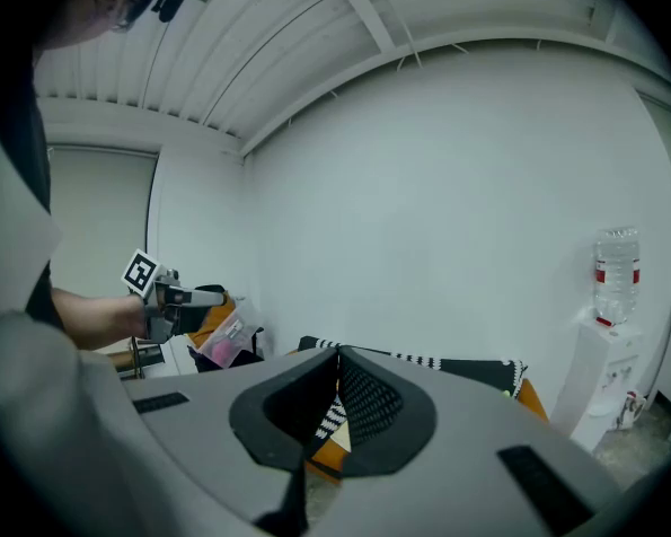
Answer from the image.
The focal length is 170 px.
Seen from the camera, of the spot at (433,238) and the spot at (303,316) the further one is the spot at (303,316).
Relative to the camera, the spot at (194,226) sits at a depth of 1.49 m.
The direct distance between the spot at (303,316) and the spot at (193,239) works out to 1.39 m.
The distance between the camera and the spot at (332,132) comes out to 1.24 m.
In terms of distance to the camera, between the spot at (423,173) and the spot at (193,239) the larger belongs to the spot at (193,239).
The spot at (433,238) lies at a distance from the spot at (450,169) of about 0.42 m.
From the lens, the spot at (450,169) is about 0.77 m away.
